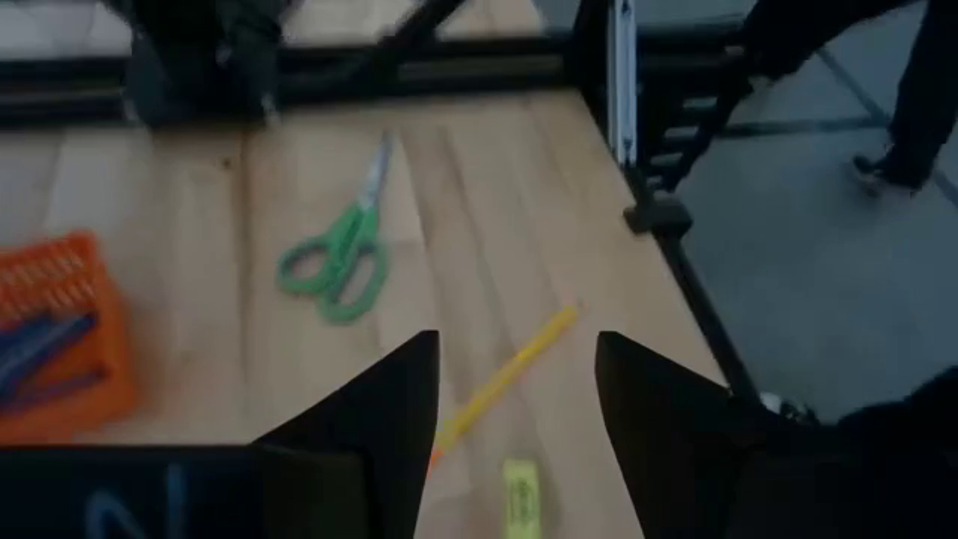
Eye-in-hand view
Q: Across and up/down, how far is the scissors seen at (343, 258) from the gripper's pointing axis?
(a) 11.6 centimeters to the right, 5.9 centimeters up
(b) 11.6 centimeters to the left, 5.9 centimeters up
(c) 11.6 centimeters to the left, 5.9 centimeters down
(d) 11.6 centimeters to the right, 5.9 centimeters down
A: c
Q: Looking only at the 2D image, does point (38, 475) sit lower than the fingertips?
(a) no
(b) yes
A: b
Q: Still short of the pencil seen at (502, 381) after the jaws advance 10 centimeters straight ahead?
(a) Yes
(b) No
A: a
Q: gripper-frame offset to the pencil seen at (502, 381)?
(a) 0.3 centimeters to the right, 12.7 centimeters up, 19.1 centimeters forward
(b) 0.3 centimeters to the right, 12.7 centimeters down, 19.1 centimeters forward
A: b
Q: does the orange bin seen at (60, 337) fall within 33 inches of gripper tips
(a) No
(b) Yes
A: b
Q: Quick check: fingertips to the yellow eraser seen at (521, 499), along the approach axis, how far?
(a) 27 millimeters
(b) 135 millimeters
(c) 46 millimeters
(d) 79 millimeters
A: b
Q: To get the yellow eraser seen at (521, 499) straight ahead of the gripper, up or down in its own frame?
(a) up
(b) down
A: b
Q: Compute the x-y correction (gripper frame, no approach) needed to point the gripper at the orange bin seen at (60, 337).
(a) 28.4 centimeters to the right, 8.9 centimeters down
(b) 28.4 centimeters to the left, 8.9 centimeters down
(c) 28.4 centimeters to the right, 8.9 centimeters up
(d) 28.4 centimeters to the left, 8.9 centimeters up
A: b
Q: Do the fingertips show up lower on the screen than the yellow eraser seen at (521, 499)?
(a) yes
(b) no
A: b
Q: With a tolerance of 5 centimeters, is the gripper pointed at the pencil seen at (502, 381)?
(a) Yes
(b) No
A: b
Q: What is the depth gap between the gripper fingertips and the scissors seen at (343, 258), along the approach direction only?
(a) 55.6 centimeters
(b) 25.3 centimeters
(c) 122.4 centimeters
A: b
